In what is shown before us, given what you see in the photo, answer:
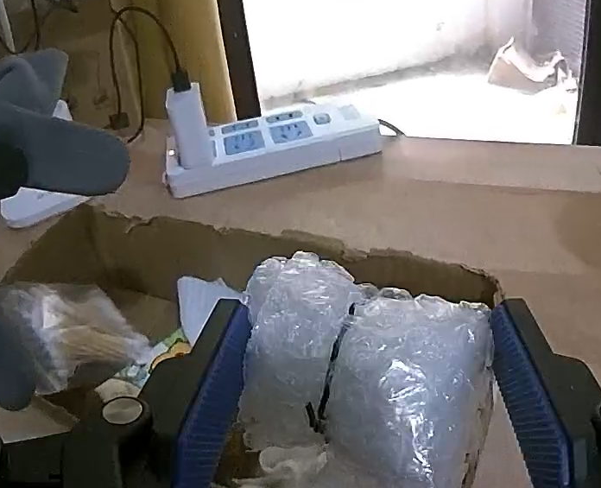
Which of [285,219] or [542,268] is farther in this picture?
[285,219]

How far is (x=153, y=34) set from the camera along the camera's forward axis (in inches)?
23.05

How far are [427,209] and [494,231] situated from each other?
0.187ft

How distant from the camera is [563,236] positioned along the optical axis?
336 millimetres

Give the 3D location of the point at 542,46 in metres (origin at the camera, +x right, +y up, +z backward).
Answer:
(1.131, 0.914, -2.190)

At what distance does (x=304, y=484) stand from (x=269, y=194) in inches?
11.78

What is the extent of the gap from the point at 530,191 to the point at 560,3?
6.987 feet

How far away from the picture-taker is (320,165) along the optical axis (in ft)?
1.505

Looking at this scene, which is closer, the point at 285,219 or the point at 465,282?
the point at 465,282

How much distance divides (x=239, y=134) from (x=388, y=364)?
1.272 ft

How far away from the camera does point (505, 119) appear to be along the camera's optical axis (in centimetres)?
194.1

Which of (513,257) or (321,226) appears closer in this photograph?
(513,257)

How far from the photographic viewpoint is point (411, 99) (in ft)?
7.310

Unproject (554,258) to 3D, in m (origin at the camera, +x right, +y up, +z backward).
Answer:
(0.166, -0.013, -0.322)

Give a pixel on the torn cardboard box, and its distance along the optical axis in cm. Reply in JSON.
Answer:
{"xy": [418, 275], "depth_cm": 24.7}

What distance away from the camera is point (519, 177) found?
401mm

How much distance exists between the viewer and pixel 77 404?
266mm

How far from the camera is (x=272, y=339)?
0.118 metres
